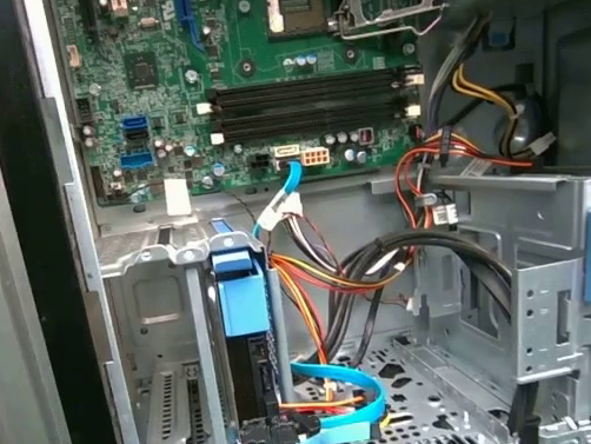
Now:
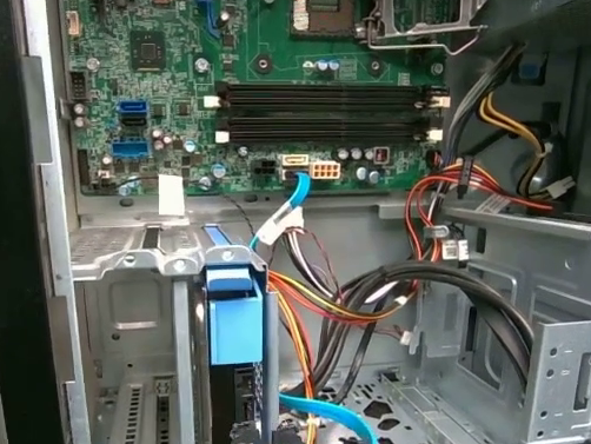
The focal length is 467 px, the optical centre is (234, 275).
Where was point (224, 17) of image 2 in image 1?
[206, 30]
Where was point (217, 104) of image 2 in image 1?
[209, 109]
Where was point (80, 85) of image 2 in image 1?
[86, 109]
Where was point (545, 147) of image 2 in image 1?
[517, 109]
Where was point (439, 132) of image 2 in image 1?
[417, 107]
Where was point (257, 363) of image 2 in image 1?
[267, 333]
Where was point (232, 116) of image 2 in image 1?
[224, 118]
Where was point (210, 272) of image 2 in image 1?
[215, 257]
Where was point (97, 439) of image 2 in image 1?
[138, 421]
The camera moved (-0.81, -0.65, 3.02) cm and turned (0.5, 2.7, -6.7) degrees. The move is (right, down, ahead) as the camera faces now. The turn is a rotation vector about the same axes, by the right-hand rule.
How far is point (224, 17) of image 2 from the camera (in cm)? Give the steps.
In image 1: (206, 30)
Lens distortion: small
Without the rotation = (206, 30) rotated by (-0.5, -2.7, 6.7) degrees = (213, 32)
Disparity in y = 32 − 17 = 15 px
Pixels from centre = 32 − 275 = -243 px
Depth = (focal length × move down − pixels from centre × move ahead) / disparity = (467 × (-0.65) − (-243) × 3.02) / 15 = (-303.55 − (-733.86)) / 15 = 430.31 / 15 = 28.7 cm
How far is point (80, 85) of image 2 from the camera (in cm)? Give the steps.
In image 1: (86, 109)
Lens distortion: small
Without the rotation = (86, 109) rotated by (-0.5, -2.7, 6.7) degrees = (83, 93)
Disparity in y = 93 − 85 = 8 px, too small to triangulate
Depth by eye ≈ 28.1 cm
